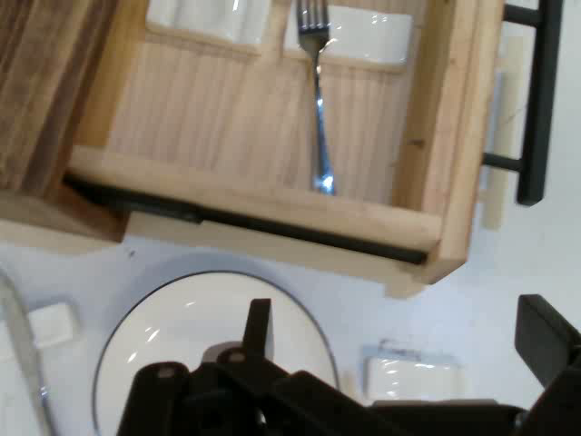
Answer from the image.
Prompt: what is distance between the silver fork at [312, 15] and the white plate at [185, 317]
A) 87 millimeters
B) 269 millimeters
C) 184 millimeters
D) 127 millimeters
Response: B

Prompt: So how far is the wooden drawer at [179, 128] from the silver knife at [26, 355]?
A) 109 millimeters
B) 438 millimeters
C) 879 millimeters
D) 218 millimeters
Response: D

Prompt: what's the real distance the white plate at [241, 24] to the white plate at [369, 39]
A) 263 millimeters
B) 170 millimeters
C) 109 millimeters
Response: C

